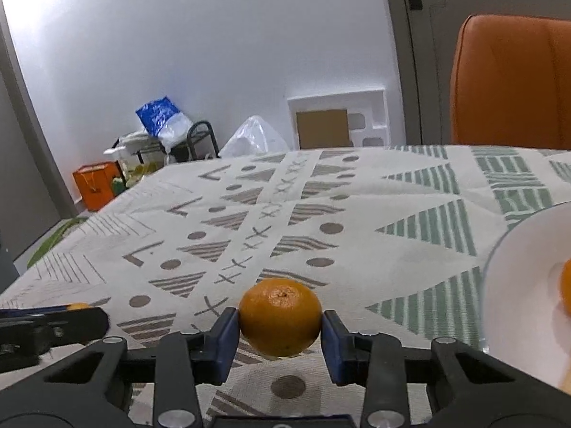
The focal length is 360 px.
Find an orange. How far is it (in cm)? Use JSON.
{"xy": [279, 315], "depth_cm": 12.3}
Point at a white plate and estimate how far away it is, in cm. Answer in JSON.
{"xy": [526, 259], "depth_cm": 16.8}
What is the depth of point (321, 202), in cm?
31.7
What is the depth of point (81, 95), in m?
2.03
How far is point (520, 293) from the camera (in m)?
0.16
